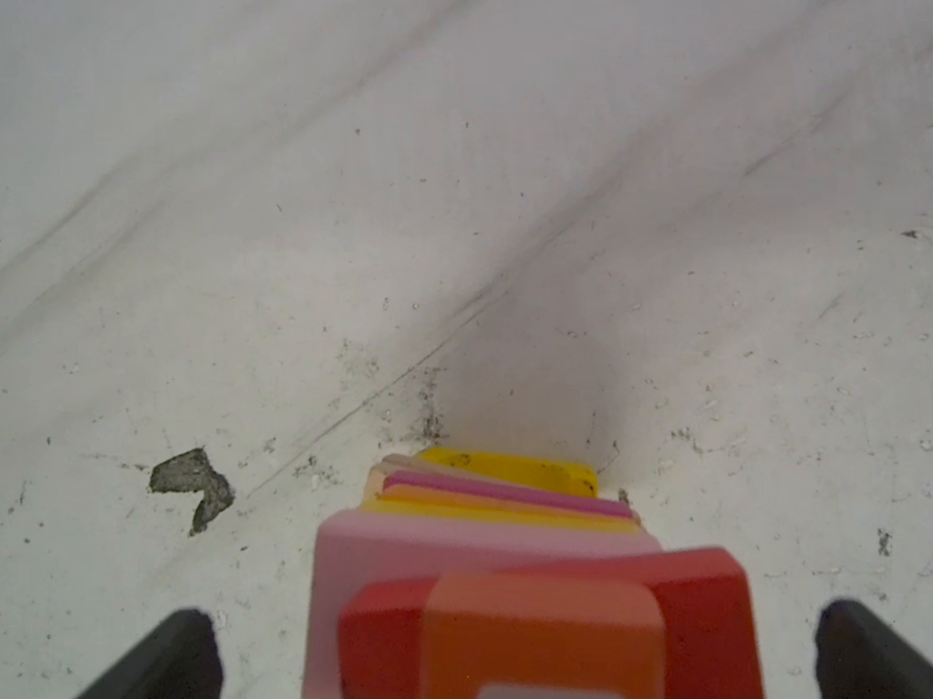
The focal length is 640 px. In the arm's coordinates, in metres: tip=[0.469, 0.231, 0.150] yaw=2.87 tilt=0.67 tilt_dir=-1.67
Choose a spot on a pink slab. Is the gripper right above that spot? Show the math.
Pink slab: at (359, 559)
Going straight down, the gripper lands at: (500, 637)
Offset right in the image ≈ -0.026 m
Offset up in the image ≈ 0.007 m
Image right, in the arm's axes = (cos(yaw), sin(yaw)) = (cos(2.87), sin(2.87)) = (-0.963, 0.268)
Image up, in the arm's axes = (-sin(yaw), cos(yaw)) = (-0.268, -0.963)
Move = offset right · image right + offset up · image up = -0.026 · (-0.963, 0.268) + 0.007 · (-0.268, -0.963) = (0.023, -0.014) m
New position = tip + move = (0.469, 0.231) + (0.023, -0.014) = (0.492, 0.217) m
Distance to move = √(0.023² + (-0.014)²) = 0.027 m
Lined up (within 0.02 m)? 0.027 ≥ 0.02, so no
